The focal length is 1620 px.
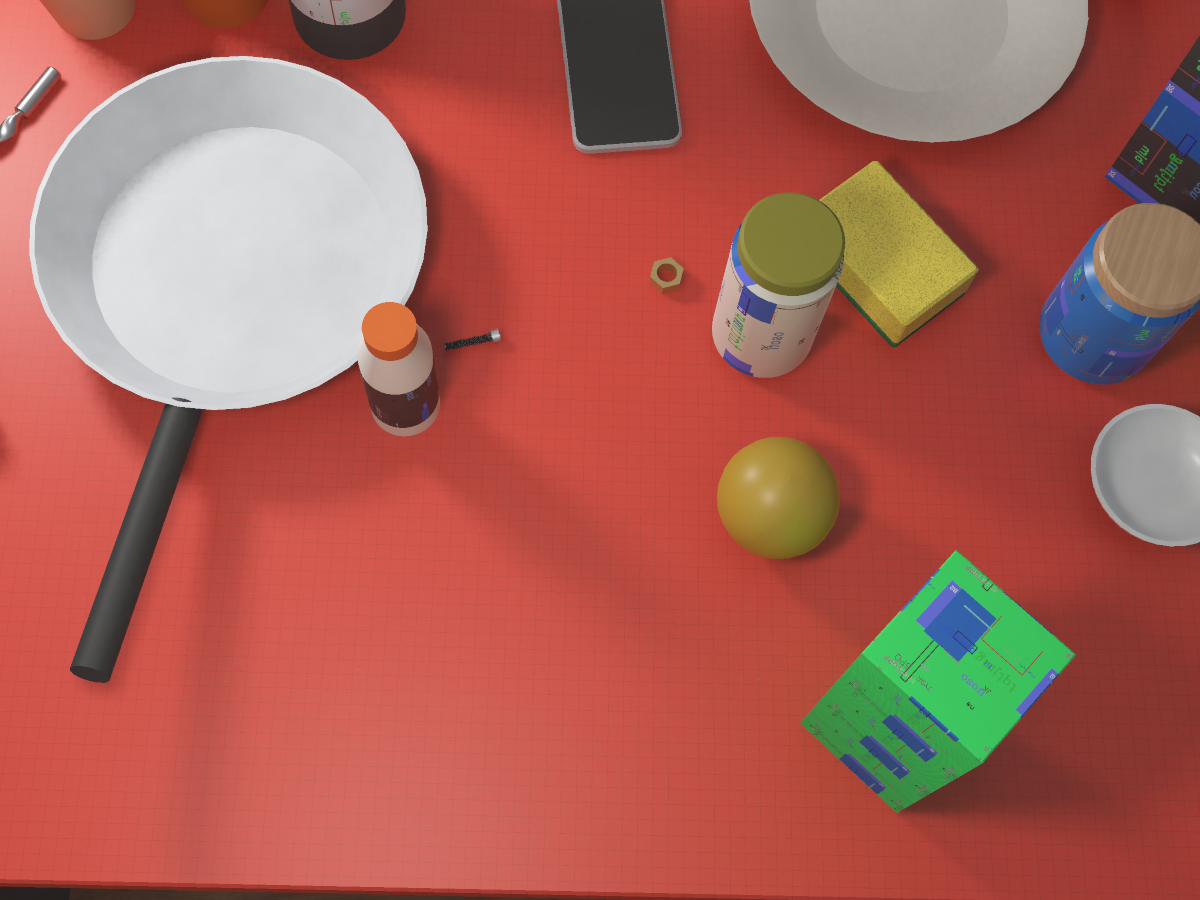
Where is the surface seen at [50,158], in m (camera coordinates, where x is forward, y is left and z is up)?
(1.046, 0.355, 0.188)

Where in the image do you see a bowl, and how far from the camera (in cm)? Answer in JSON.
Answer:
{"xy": [1151, 473], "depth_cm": 99.7}

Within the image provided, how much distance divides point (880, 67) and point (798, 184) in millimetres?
105

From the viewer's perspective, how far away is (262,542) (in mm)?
966

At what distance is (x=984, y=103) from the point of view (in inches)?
42.16

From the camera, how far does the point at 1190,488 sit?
39.17 inches

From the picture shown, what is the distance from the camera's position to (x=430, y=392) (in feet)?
3.123

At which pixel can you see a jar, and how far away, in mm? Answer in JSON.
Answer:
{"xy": [778, 284], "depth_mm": 889}

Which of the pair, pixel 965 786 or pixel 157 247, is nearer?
pixel 965 786

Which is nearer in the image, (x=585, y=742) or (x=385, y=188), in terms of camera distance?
(x=585, y=742)

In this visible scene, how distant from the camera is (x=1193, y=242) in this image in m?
0.927

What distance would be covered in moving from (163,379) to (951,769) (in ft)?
1.707

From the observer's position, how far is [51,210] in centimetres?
99.3

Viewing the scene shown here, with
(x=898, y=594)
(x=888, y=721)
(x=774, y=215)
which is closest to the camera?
(x=888, y=721)

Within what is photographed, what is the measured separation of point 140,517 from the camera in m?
0.907

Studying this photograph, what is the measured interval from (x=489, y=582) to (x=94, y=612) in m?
0.225

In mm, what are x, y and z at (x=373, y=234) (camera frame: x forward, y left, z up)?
(1032, 144, 137)

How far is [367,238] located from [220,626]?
26.3 cm

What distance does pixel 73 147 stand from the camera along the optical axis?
1.003 metres
